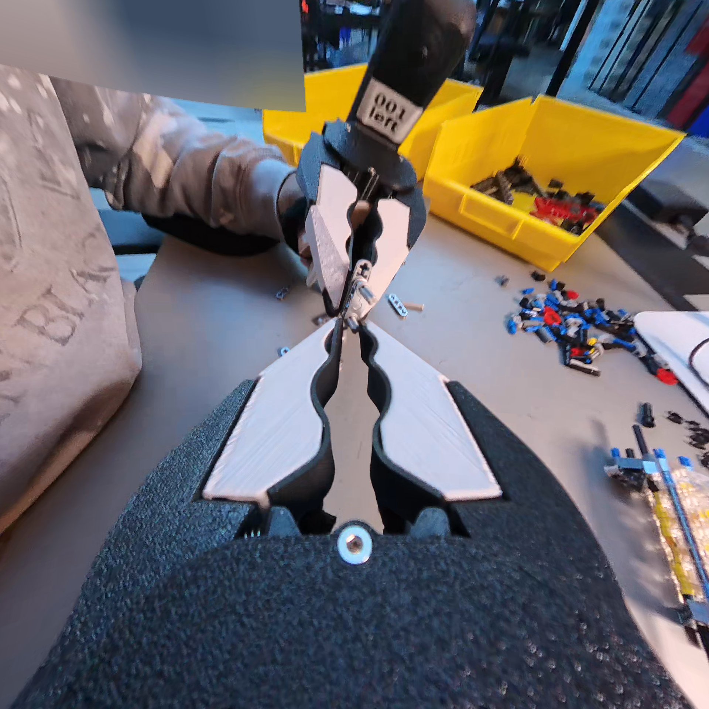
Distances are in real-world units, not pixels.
* **straight-line distance the spot at (111, 352) to the spot at (659, 257):** 63 centimetres
* **depth excess of the spot at (676, 203) over the spot at (314, 250):** 29 centimetres
* **closest to lens, the spot at (696, 137) or the spot at (644, 705):** The spot at (644, 705)
* **viewer distance to the spot at (659, 257):** 40 centimetres
* **3D dist the spot at (314, 250) to the spot at (644, 705):** 17 centimetres
